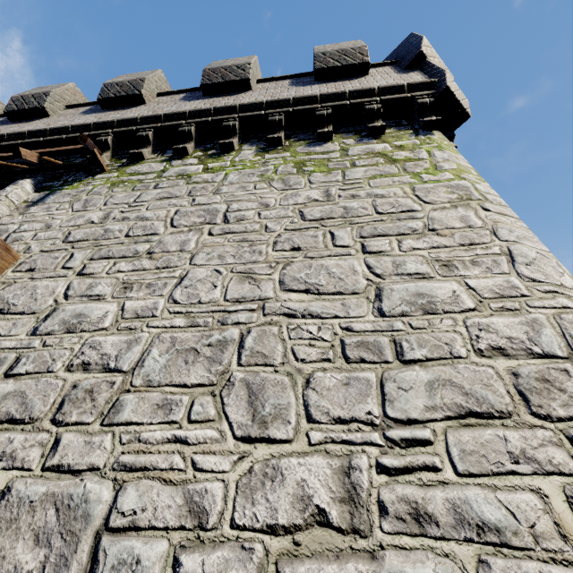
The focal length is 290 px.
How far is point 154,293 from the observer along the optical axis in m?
3.17

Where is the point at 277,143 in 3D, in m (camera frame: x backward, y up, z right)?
(-5.79, 2.88, -0.17)

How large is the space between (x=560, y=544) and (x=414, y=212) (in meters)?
3.15

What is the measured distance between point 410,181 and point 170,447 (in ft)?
14.3

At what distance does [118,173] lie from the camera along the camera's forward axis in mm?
5840

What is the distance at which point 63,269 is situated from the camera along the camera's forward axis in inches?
145

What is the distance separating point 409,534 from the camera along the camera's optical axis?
1559 millimetres

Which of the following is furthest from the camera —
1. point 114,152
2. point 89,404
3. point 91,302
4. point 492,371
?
point 114,152

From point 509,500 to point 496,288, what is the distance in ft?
5.63

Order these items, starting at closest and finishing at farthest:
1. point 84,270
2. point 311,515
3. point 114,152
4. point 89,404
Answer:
point 311,515 < point 89,404 < point 84,270 < point 114,152

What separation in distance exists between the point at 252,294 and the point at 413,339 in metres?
1.57

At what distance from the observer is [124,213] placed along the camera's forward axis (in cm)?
458

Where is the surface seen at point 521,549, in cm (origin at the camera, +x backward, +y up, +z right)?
(-147, -135, 120)

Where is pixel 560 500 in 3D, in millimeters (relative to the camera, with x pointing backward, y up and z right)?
(-1579, -1182, 1508)

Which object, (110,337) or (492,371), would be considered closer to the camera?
(492,371)

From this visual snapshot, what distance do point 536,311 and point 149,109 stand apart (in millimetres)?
8901

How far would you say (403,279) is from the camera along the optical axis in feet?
9.40

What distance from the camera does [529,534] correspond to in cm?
150

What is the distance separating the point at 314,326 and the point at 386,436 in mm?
1025

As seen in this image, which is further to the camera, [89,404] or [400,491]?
[89,404]

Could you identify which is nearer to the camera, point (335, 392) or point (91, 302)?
point (335, 392)

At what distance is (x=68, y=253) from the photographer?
394 cm

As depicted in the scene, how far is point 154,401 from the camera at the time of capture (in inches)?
89.6
